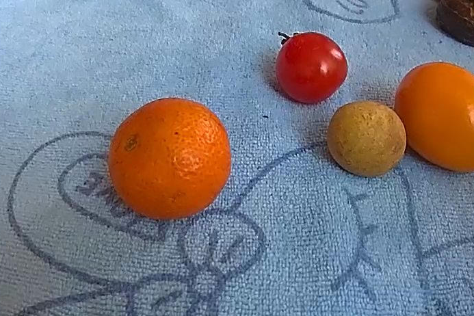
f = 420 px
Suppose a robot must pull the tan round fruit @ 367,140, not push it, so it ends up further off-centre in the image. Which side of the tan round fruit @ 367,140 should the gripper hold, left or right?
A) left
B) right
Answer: B)
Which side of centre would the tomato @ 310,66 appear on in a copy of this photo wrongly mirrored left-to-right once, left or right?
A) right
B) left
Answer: B)
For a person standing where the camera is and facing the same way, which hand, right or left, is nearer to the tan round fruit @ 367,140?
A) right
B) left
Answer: A)
